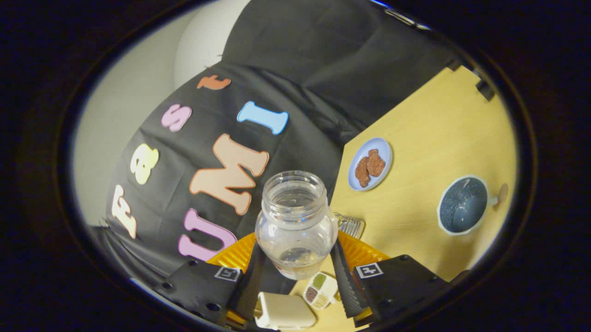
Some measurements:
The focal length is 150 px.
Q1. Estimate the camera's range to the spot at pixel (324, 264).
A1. The camera is 37.0 cm from the spot at pixel (324, 264).

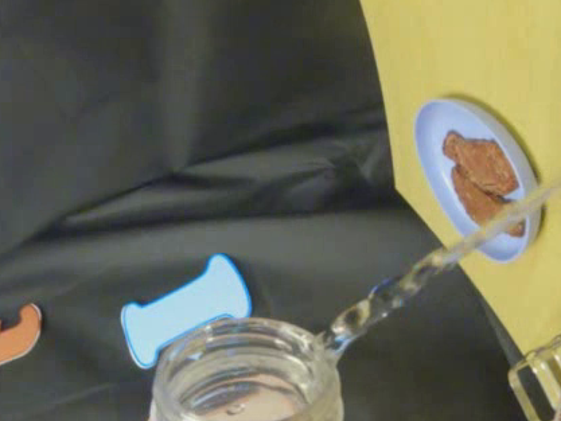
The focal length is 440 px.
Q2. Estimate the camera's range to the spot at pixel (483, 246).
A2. The camera is 47.2 cm from the spot at pixel (483, 246).

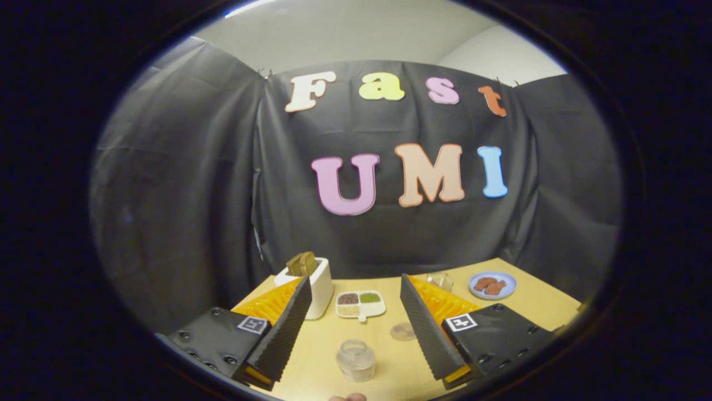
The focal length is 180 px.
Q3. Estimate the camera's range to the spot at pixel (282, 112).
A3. The camera is 75.2 cm from the spot at pixel (282, 112).

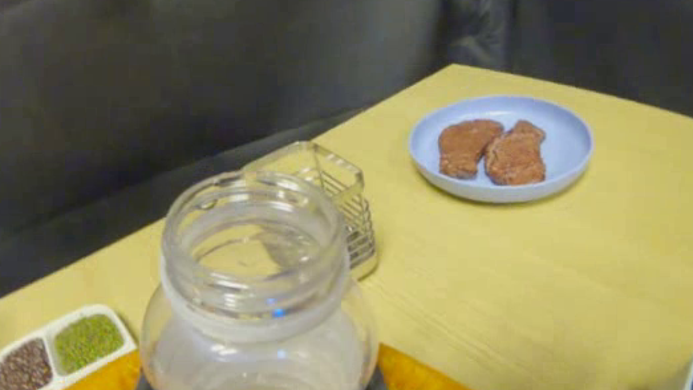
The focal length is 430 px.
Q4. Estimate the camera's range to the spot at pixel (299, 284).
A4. The camera is 8.5 cm from the spot at pixel (299, 284).

